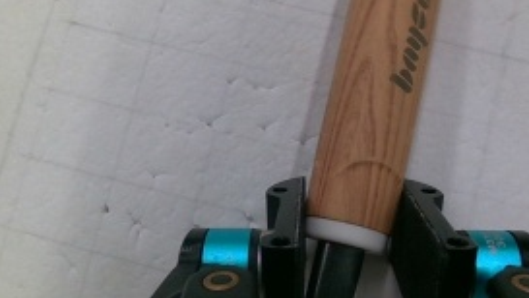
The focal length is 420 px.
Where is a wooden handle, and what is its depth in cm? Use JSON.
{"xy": [365, 140], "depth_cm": 8.1}
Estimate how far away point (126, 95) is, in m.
0.115
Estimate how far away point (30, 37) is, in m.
0.116
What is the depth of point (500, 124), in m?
0.113
